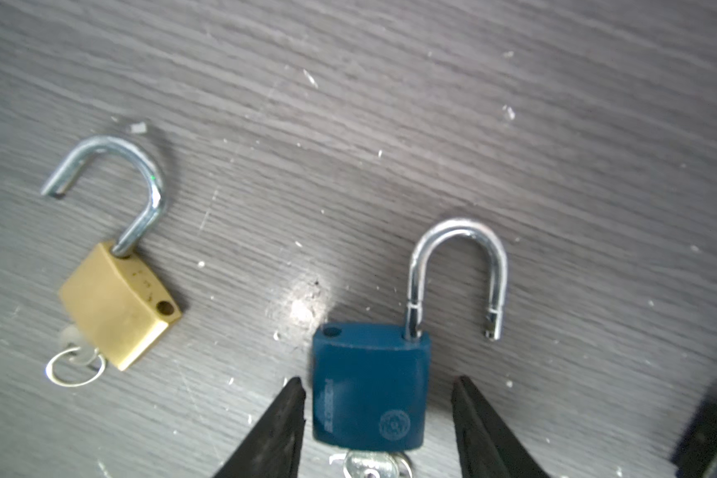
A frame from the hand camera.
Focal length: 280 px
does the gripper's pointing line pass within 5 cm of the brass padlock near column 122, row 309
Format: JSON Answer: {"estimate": false}
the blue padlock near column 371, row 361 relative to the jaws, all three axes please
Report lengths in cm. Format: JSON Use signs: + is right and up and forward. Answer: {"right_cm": -0.2, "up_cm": 1.6, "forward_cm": -0.2}
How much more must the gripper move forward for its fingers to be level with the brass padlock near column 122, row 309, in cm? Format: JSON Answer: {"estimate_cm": 1.2}
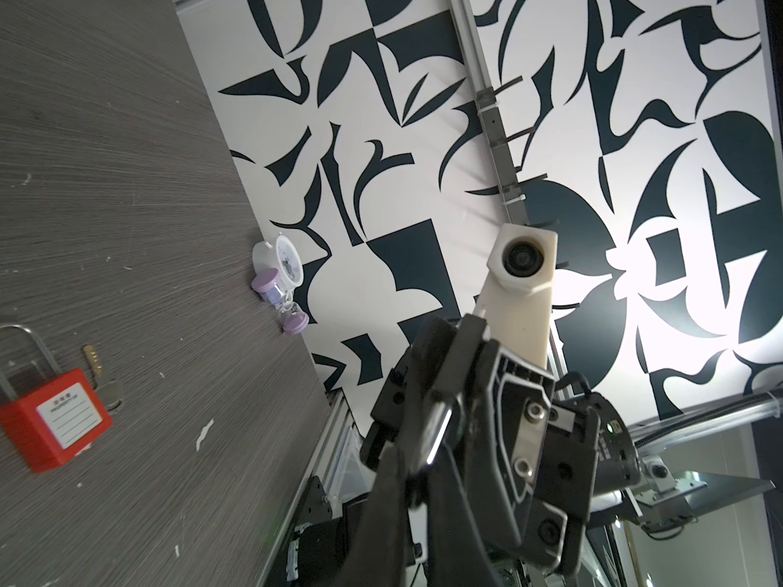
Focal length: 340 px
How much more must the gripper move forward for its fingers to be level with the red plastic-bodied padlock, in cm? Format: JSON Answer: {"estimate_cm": 9.0}
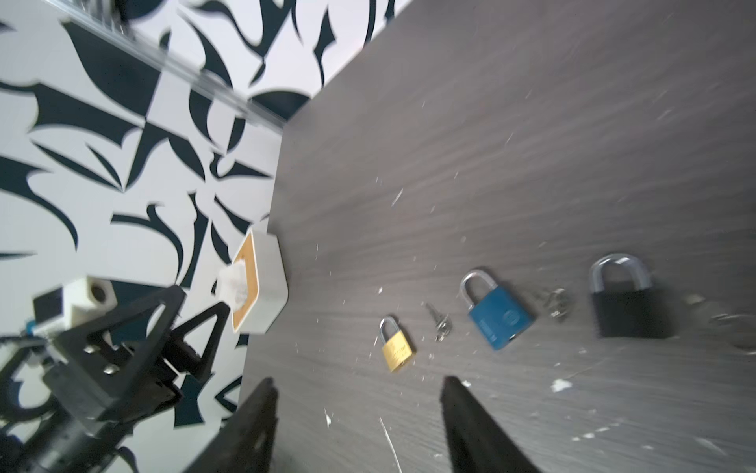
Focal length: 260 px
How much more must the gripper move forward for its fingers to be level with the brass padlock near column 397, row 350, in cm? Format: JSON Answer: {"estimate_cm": 14.9}
